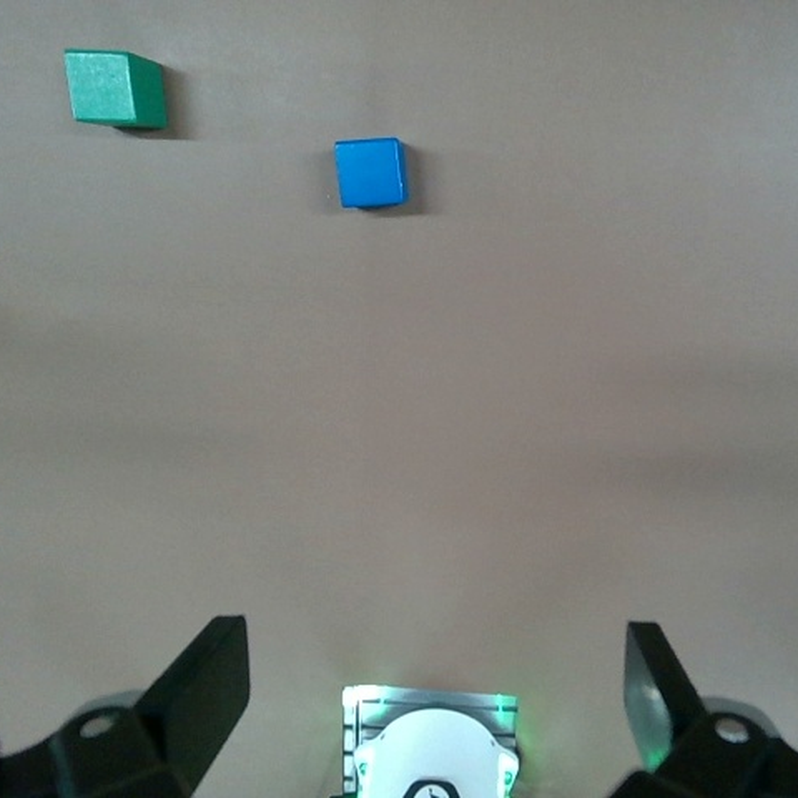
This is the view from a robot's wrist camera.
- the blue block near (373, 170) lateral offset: Left 2.9 inches.
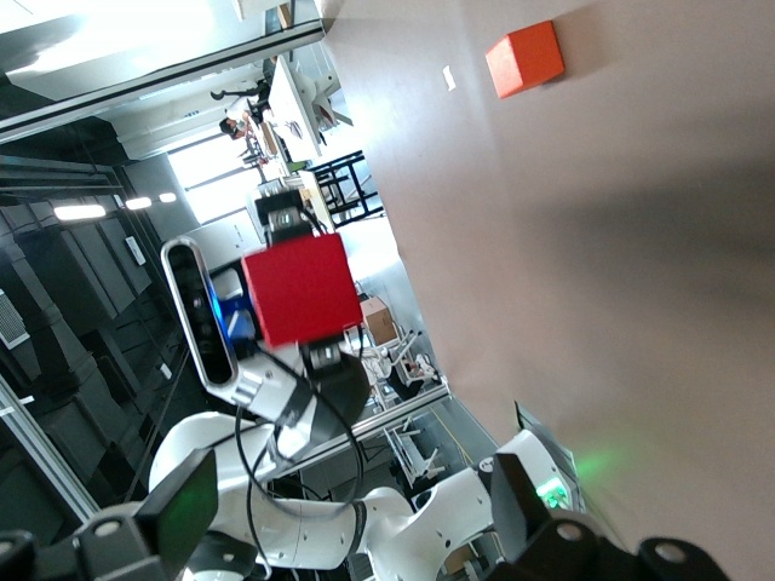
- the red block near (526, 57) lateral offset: Right 5.5 inches.
